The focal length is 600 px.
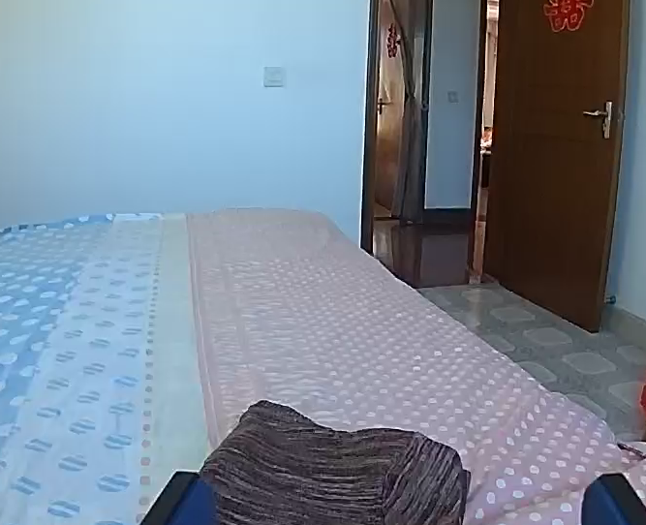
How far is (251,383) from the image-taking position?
699 millimetres

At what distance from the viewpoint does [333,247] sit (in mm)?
1346

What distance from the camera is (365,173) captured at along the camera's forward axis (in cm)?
281.1

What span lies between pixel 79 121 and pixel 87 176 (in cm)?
24.7

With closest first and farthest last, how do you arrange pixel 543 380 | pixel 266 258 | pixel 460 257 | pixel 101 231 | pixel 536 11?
pixel 266 258 → pixel 101 231 → pixel 543 380 → pixel 536 11 → pixel 460 257

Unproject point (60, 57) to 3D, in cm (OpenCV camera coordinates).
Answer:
(-115.9, -90.7, 232.1)

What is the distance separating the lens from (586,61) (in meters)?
2.347

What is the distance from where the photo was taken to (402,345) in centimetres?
79.9

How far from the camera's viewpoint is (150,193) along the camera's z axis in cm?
255.9

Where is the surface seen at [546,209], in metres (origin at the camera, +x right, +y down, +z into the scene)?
(1.076, -0.271, 2.741)

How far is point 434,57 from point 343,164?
82.71 inches

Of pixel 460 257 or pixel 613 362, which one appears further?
pixel 460 257

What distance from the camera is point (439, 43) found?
434.9 centimetres

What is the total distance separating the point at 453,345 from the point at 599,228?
1.896m

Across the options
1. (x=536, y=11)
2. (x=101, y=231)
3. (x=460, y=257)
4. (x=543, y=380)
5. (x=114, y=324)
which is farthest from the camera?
(x=460, y=257)

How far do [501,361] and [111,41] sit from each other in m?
2.279

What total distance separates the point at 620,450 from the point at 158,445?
1.544ft

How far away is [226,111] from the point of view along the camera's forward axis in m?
2.577

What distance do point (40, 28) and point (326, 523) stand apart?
8.388 feet

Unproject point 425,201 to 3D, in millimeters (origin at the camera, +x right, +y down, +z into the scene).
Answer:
(801, -482, 4634)

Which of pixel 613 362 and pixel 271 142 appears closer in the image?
pixel 613 362

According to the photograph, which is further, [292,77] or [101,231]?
[292,77]

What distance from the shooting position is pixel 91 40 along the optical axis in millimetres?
2343
